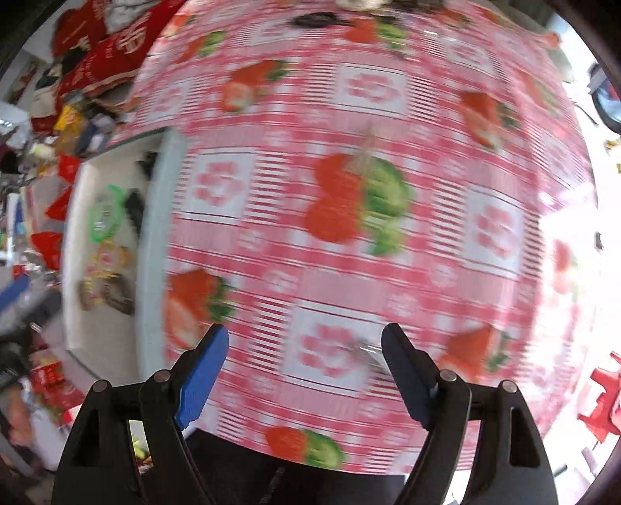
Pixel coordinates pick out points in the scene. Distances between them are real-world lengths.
Input: How far off is the spot at (x=477, y=107) from the spot at (x=318, y=157)?
Output: 18.7 centimetres.
Input: I need to know if the strawberry tablecloth at (x=349, y=116) is closer than 40 centimetres to the camera.
Output: Yes.
Input: What distance separates the spot at (x=386, y=139) from the camera?
Output: 17.5 centimetres.
Input: Estimate the distance between the camera and the tray at (x=154, y=233).
Output: 18.4 centimetres.
